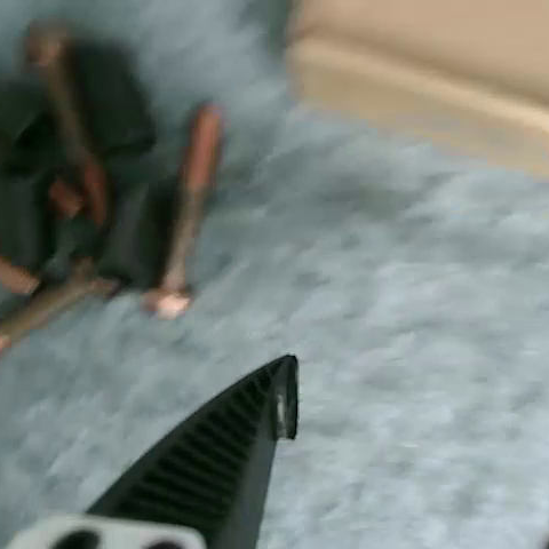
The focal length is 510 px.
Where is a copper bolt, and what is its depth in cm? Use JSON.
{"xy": [46, 39], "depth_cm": 16.9}
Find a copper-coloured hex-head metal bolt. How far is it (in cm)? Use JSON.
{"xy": [168, 300], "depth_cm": 17.0}
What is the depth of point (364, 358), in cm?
18.7
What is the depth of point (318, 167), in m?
0.18
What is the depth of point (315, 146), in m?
0.18
